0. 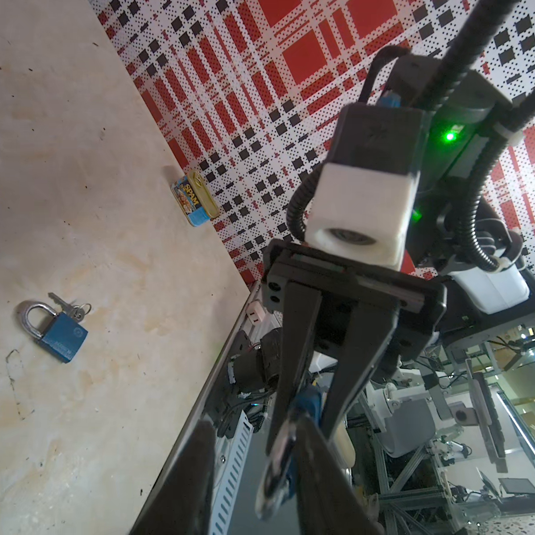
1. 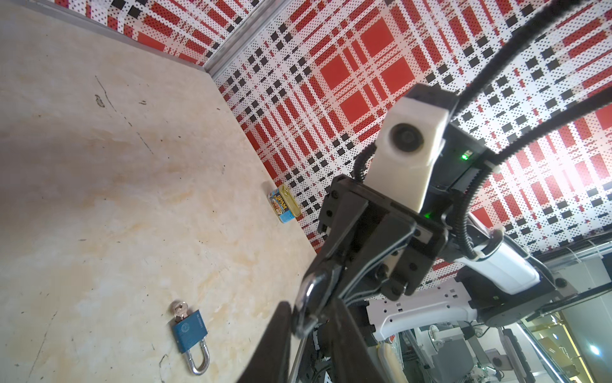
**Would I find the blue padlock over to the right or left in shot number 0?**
left

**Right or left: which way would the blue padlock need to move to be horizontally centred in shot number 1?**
right

